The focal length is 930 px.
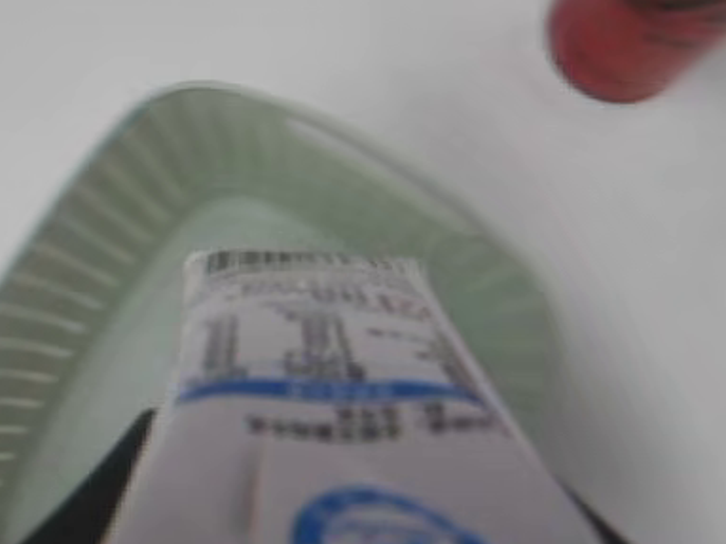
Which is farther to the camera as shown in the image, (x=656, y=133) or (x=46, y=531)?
(x=656, y=133)

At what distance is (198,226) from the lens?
1.144 ft

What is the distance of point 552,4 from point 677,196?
0.305ft

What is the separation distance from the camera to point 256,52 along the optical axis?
37.8 cm

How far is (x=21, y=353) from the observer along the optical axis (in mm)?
297

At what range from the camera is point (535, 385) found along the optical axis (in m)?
0.34

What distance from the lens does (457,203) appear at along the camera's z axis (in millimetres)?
379

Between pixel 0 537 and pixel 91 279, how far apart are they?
0.10m

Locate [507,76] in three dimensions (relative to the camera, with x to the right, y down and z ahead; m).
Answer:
(0.059, -0.081, 0.385)

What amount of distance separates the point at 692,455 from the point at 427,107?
17.0 cm

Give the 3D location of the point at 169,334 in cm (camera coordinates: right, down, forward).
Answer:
(-7.3, 2.4, 34.7)

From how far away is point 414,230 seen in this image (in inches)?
13.04

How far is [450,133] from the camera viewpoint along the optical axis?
0.38 meters

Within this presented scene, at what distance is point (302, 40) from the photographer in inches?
14.97

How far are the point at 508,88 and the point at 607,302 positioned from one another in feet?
0.31

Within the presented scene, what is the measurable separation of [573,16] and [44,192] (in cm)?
21.7

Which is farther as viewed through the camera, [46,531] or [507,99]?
[507,99]

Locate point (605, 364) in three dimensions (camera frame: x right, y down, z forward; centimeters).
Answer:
(9.4, 3.6, 37.2)

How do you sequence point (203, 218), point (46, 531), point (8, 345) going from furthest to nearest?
point (203, 218)
point (8, 345)
point (46, 531)

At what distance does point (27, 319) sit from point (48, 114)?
11.4cm

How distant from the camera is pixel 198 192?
339 millimetres

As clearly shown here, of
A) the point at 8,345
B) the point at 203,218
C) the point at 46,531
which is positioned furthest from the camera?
the point at 203,218

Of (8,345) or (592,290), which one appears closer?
(8,345)
